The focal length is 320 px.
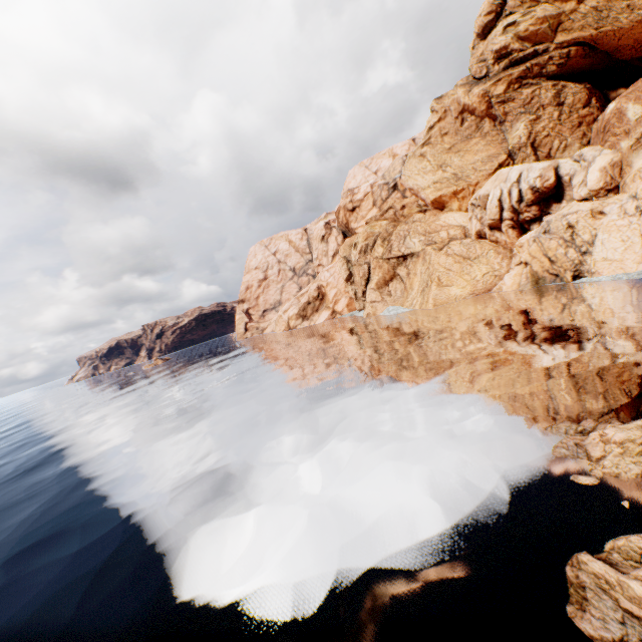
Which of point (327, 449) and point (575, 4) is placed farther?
point (575, 4)

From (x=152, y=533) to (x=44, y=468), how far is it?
19849mm

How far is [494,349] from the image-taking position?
19016 mm

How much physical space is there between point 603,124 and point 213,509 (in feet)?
144

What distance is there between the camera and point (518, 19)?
1325 inches

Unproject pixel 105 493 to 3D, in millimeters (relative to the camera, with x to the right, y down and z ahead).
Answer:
(-10955, 8759, 16344)

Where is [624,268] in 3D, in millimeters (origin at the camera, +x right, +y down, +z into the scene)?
(25051, -4348, 26500)

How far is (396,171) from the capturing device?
2731 inches

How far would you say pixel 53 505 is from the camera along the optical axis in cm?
1692

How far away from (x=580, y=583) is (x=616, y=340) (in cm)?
1388

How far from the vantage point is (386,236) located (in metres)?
54.5

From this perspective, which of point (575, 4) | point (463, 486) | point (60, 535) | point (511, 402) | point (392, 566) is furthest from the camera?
point (575, 4)

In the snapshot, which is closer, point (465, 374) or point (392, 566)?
point (392, 566)

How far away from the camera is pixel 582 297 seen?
24.0m

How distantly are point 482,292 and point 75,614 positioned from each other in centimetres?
4189

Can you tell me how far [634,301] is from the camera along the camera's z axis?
1962cm

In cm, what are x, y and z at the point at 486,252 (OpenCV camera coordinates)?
(2190, -912, 4259)

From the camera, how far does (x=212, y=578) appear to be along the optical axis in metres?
8.60

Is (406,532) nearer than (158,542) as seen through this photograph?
Yes

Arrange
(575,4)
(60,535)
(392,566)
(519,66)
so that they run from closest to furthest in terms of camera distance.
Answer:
(392,566), (60,535), (575,4), (519,66)

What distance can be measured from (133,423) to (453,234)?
1836 inches

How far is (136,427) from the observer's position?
2767cm

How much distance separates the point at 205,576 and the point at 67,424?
42.9 metres
